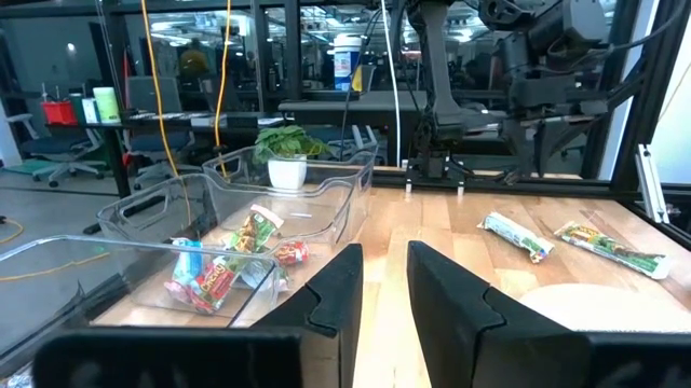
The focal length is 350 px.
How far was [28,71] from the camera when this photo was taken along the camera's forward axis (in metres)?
4.152

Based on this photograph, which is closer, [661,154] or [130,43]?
[661,154]

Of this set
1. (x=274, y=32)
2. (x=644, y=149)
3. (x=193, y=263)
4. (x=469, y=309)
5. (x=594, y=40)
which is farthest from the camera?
(x=274, y=32)

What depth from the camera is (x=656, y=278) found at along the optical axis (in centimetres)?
42.5

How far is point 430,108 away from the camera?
2.267ft

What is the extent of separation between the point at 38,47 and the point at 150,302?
5.300m

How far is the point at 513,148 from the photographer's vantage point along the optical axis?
49.4cm

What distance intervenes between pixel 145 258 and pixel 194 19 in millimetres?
4082

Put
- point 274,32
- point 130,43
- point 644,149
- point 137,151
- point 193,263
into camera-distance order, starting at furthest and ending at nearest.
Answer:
point 130,43 > point 274,32 > point 137,151 > point 644,149 > point 193,263

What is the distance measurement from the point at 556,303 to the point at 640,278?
0.147 m

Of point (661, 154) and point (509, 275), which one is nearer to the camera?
point (509, 275)

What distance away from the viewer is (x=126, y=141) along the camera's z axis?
2857 millimetres

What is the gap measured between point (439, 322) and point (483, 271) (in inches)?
16.03

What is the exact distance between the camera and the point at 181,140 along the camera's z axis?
249.8 centimetres

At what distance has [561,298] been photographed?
0.382 m

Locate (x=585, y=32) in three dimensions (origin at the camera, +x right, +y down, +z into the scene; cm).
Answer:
(28.9, -20.2, 42.2)

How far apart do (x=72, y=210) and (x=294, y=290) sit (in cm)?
375.7

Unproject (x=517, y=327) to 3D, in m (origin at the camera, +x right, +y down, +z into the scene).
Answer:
(0.028, 0.022, 0.058)

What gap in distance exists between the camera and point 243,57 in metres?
3.527

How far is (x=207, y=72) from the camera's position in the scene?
376.4cm

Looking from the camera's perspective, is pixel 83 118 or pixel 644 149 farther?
pixel 83 118

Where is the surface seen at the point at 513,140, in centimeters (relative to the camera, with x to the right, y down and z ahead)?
(23.1, -8.1, 48.8)

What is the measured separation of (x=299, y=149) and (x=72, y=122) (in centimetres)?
242.2
